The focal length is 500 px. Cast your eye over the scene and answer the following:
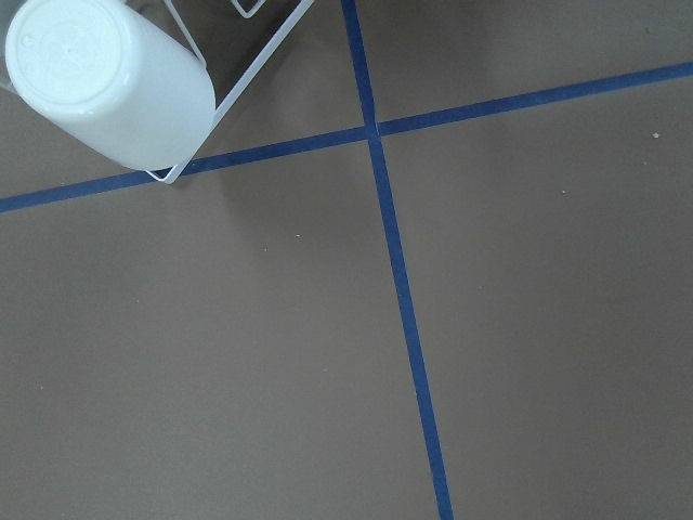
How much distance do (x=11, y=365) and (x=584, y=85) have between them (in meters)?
0.468

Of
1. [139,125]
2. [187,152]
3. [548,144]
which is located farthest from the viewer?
[548,144]

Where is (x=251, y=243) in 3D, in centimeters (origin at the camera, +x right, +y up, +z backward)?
(-7.0, 1.5, -36.9)

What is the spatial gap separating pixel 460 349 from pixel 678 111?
23.0 centimetres

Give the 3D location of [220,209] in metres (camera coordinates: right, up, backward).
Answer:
(-0.093, 0.039, -0.369)

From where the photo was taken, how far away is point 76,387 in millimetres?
376

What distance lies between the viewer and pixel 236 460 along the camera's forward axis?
0.374 m

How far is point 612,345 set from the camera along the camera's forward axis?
0.364 metres

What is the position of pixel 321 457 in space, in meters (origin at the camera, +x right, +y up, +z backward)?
(-0.019, -0.144, -0.372)

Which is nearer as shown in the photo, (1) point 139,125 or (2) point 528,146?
(1) point 139,125

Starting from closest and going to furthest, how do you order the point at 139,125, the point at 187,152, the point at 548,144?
1. the point at 139,125
2. the point at 187,152
3. the point at 548,144

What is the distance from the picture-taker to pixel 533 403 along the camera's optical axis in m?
0.366

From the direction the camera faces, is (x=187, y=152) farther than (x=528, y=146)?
No

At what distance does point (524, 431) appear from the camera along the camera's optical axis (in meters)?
0.367

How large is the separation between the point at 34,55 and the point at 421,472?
0.343 metres

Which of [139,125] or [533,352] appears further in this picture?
[533,352]

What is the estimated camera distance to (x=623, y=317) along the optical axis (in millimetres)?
363

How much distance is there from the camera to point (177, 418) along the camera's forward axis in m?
0.374

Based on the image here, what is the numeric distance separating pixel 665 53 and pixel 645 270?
0.509ft

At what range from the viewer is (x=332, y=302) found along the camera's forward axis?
0.369m

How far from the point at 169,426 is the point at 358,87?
28.6 centimetres

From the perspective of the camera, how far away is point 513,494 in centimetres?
36.8

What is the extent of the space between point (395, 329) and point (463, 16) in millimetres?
230
